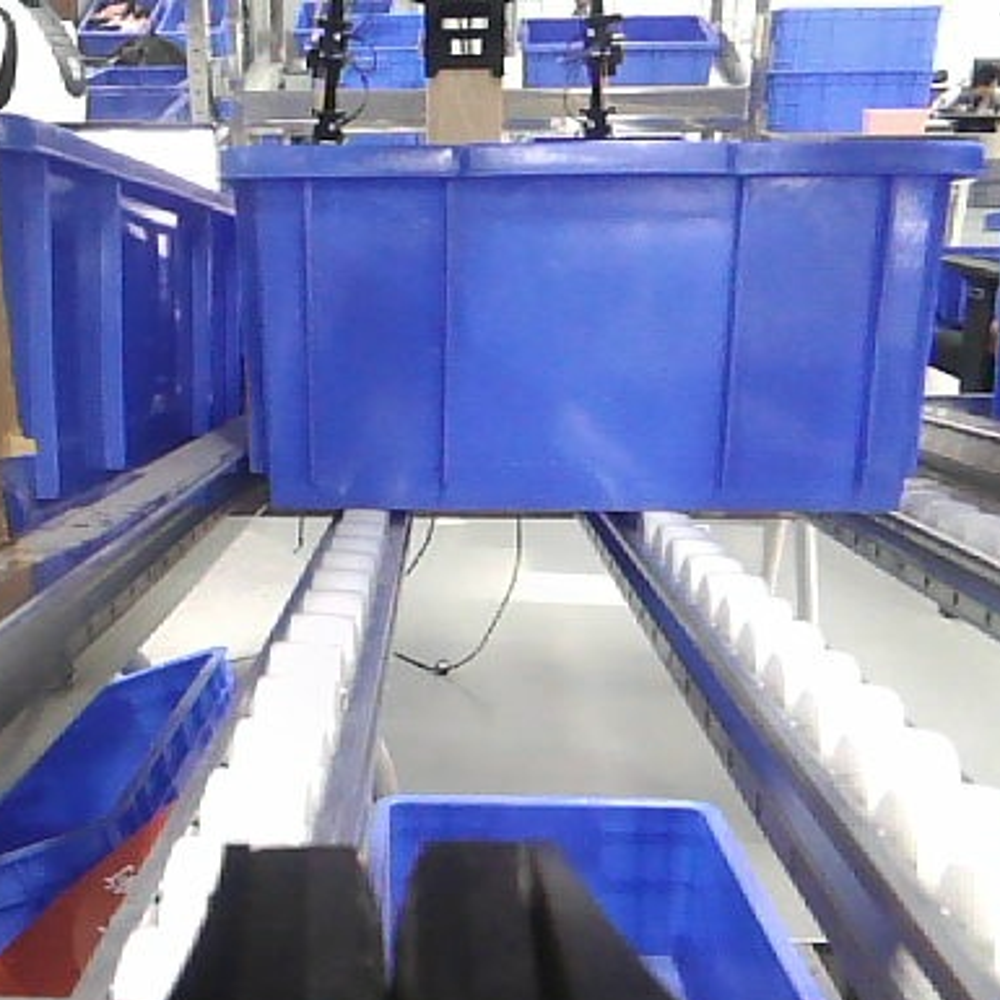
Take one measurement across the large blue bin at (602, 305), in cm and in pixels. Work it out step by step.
True size ≈ 17.3 cm
Edge pixels: (602, 145), (604, 511)
Apparent size = √((604 - 602)² + (511 - 145)²) = 366 px
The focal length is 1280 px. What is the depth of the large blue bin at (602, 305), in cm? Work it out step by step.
Depth = focal length · true size / apparent size = 1280 · 17.3 / 366 = 60.5 cm
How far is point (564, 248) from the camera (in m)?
0.614
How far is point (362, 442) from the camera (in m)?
0.637
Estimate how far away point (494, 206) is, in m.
0.613
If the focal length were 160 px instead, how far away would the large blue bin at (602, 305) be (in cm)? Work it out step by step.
Depth = focal length · true size / apparent size = 160 · 17.3 / 366 = 7.6 cm
